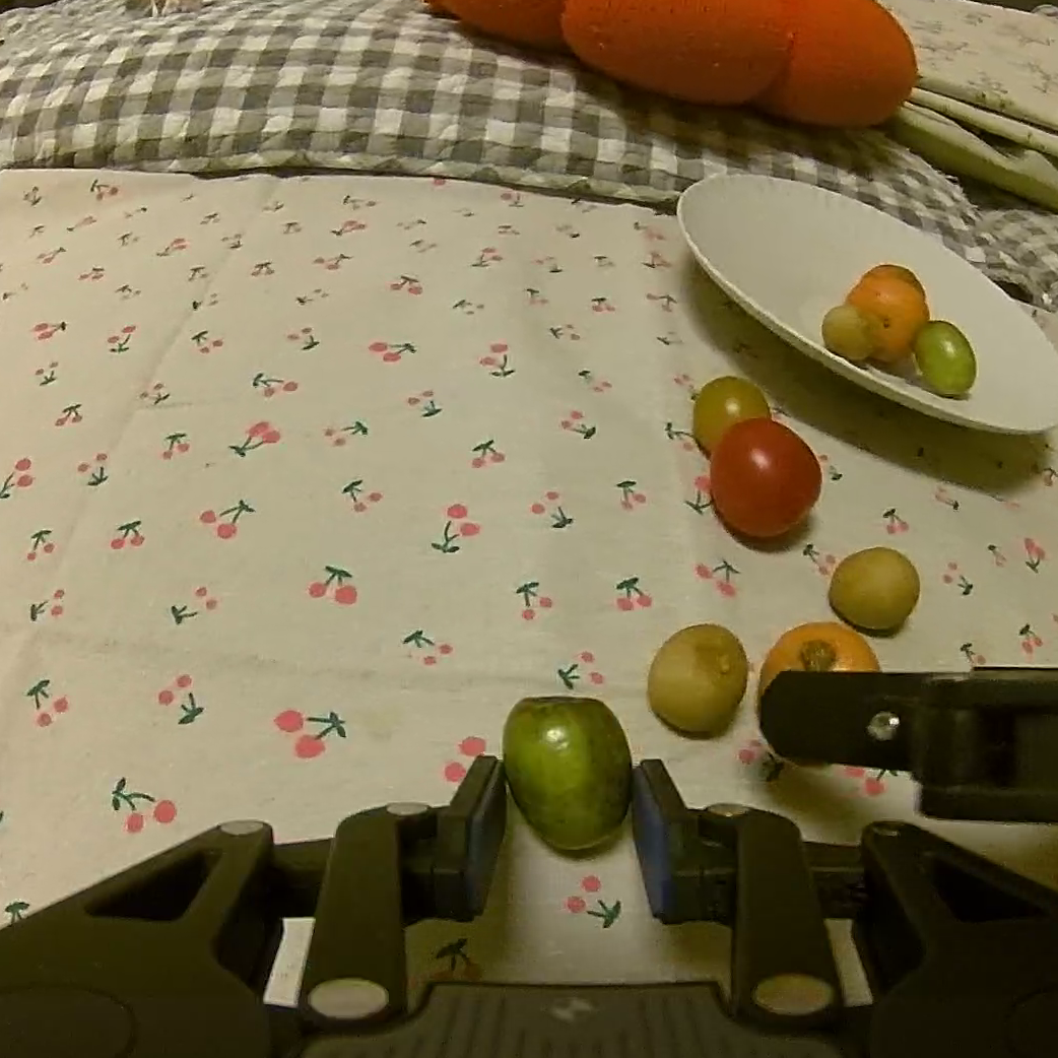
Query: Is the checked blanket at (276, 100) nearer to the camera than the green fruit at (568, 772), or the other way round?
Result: green fruit
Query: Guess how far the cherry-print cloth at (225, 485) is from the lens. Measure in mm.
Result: 217
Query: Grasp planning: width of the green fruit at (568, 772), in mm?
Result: 25
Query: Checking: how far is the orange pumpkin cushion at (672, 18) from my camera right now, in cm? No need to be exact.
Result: 31
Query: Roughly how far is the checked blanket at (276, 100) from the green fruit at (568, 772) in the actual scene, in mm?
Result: 390
